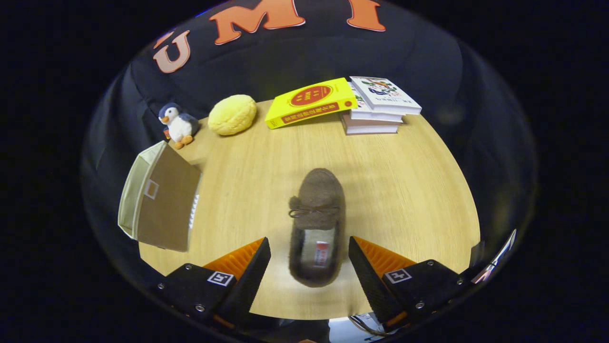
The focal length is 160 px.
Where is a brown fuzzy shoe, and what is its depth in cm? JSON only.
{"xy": [317, 224], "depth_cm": 20.4}
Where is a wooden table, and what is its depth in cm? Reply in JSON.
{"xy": [404, 190], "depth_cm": 28.8}
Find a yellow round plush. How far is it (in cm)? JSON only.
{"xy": [232, 114], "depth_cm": 38.5}
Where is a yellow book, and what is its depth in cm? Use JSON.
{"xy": [311, 102], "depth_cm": 38.0}
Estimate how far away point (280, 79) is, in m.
0.50
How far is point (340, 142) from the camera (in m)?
0.38
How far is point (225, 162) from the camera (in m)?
0.40
